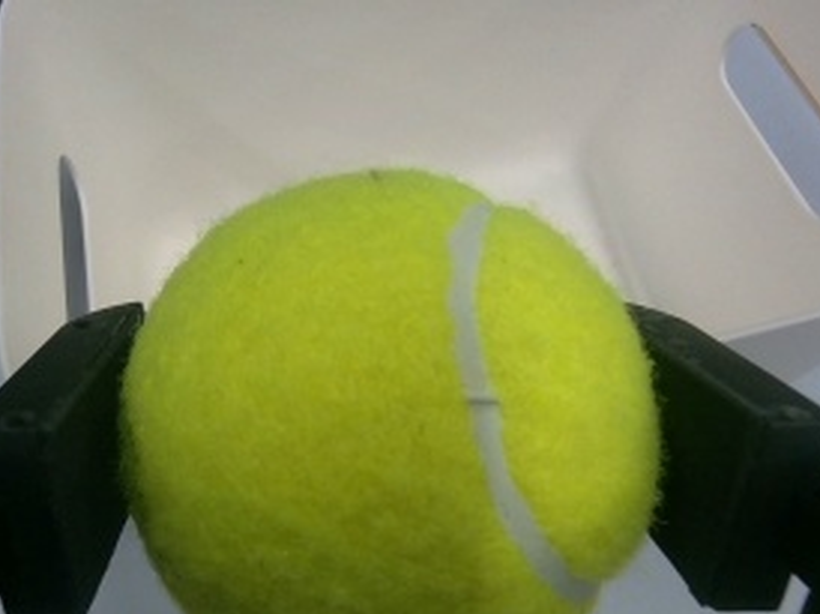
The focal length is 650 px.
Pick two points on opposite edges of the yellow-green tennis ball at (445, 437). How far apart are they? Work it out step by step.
Physical size ≈ 6.5 cm
Edges: (130, 437), (656, 437)
Apparent size = 656 − 130 = 526 px
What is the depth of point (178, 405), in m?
0.074
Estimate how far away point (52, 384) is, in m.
0.078
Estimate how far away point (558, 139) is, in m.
0.333
